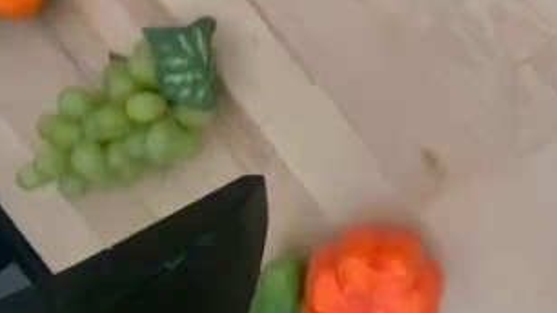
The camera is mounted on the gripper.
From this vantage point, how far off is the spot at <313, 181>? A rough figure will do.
Roughly 0.36 meters.
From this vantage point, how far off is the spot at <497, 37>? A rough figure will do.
Roughly 0.30 meters.
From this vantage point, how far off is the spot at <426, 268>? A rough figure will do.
Roughly 0.31 meters.
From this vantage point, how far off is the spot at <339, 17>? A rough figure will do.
Roughly 0.33 meters.
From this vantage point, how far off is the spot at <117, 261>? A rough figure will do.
Roughly 0.08 meters.
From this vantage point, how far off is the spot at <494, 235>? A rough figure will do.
Roughly 0.33 meters.
